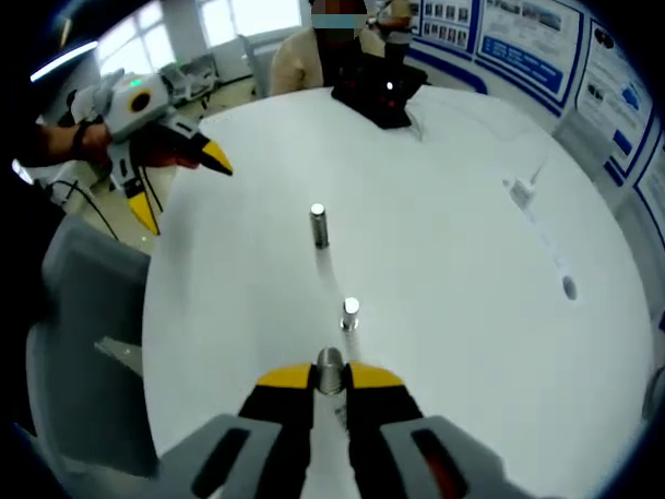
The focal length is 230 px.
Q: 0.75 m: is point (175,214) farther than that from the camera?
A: No.
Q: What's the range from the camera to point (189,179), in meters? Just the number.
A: 0.348
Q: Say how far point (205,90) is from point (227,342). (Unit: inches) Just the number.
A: 102.6
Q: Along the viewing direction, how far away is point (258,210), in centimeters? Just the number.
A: 29.1
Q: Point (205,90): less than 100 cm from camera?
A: No.
